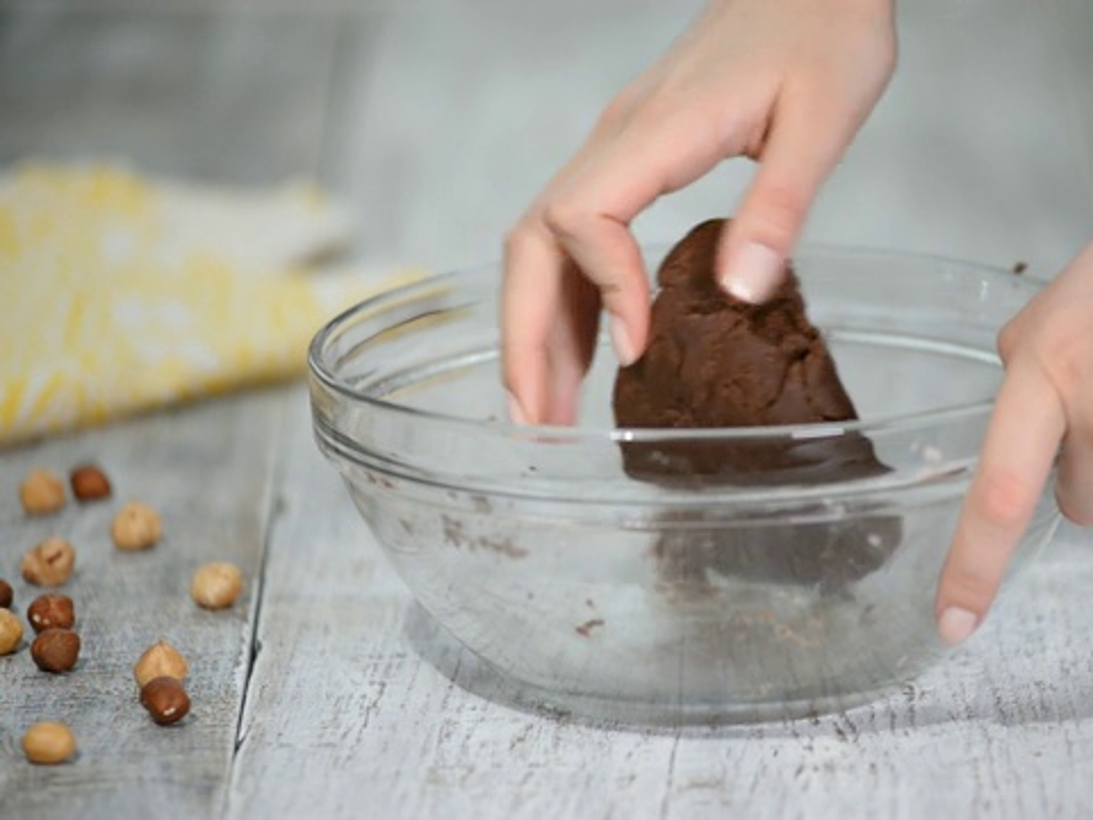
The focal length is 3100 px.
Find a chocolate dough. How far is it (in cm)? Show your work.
Location: (745, 392)
Endpoints: (672, 251), (809, 579)
Apparent size = √((809 - 672)² + (579 - 251)²) = 355 px
Actual size ≈ 9.6 cm
Depth = focal length · actual size / apparent size = 3100 · 9.6 / 355 = 83.8 cm
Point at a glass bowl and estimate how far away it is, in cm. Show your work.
Location: (672, 550)
Endpoints: (351, 495), (1048, 502)
Apparent size = √((1048 - 351)² + (502 - 495)²) = 697 px
Actual size ≈ 19.0 cm
Depth = focal length · actual size / apparent size = 3100 · 19.0 / 697 = 84.5 cm
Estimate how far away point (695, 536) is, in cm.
82.3
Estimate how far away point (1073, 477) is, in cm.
82.2
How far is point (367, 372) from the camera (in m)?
0.939
